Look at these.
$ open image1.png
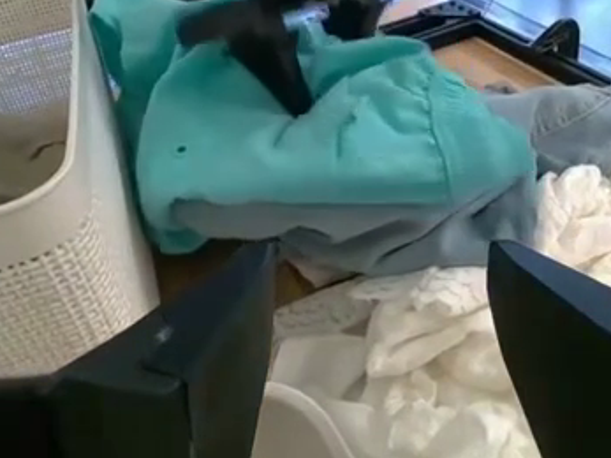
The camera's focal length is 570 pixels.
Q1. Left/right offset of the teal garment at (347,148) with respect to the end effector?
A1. Left 0.007 m.

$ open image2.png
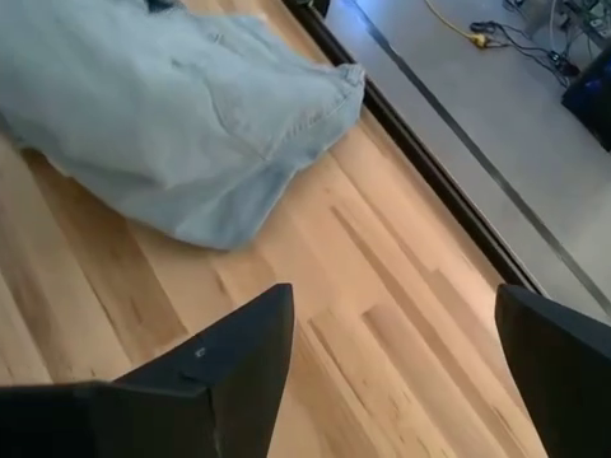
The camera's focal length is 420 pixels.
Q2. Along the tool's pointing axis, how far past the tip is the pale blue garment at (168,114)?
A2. Around 0.200 m.

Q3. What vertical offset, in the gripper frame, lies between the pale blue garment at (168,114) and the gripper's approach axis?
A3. Up 0.030 m.

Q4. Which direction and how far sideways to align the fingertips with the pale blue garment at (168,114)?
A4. Left 0.148 m.

